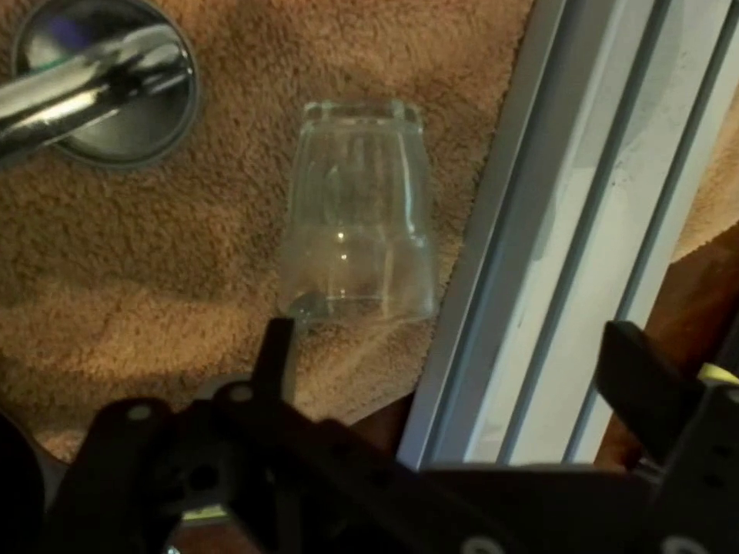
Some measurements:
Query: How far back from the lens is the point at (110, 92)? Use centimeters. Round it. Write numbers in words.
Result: fourteen centimetres
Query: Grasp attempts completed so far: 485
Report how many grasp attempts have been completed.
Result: 485 grasp attempts
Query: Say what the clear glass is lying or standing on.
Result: A brown, fuzzy towel
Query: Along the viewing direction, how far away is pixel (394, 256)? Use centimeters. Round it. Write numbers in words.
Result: eighteen centimetres
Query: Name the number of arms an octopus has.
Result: An octopus has eight arms.
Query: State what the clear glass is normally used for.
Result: Holding drinks
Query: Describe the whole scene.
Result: A clear glass is on a fuzzy brown cloth, with a shiny metal object with a round base at the upper left. A long, grooved silver rail runs diagonally along the right side. Black gripper parts appear along the bottom, and some reddish-brown surface shows beyond the cloth.
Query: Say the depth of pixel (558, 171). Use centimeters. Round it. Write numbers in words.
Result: twenty centimetres
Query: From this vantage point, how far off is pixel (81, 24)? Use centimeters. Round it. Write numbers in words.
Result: fourteen centimetres
